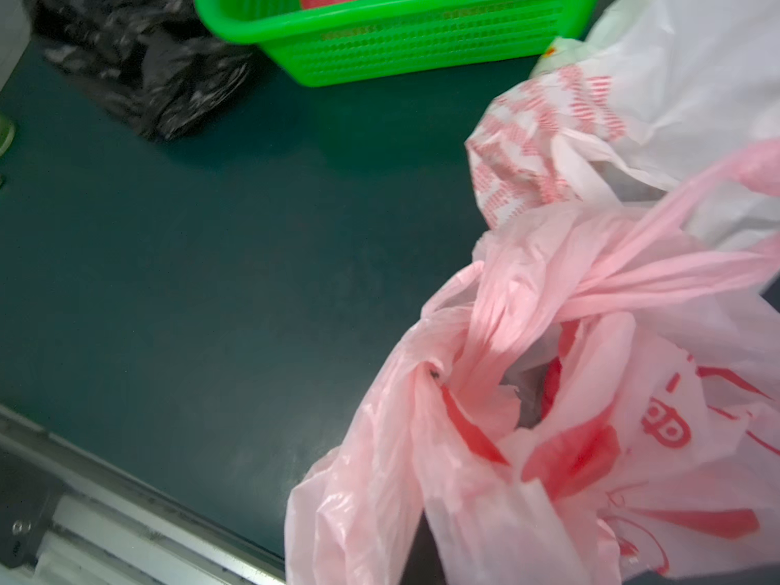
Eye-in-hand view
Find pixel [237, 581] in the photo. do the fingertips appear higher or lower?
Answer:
higher
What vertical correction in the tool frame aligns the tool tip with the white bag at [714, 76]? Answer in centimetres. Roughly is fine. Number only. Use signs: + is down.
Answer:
-11
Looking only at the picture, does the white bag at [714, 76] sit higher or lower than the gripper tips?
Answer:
higher
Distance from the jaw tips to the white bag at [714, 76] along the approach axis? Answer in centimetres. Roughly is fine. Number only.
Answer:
21
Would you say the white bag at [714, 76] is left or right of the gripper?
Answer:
right
